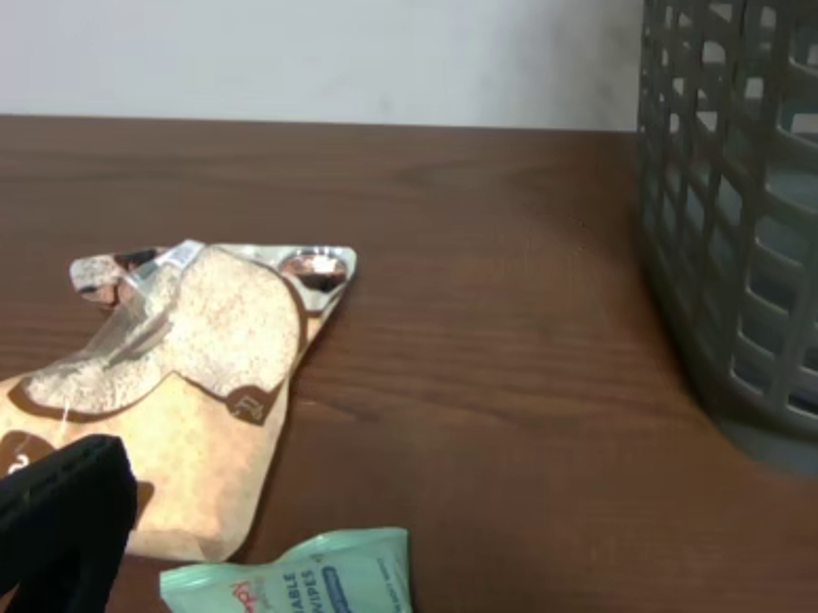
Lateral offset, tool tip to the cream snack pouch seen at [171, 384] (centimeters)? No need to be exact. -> 13 to the left
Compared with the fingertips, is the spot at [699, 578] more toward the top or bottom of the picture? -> bottom
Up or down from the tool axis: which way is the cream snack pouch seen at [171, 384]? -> down
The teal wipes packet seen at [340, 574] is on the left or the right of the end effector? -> left
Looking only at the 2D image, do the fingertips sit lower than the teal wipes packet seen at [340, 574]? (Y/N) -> N
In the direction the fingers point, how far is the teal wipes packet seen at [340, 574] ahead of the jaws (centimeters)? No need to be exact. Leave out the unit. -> 8
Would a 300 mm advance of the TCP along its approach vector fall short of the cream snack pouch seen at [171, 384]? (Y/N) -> N
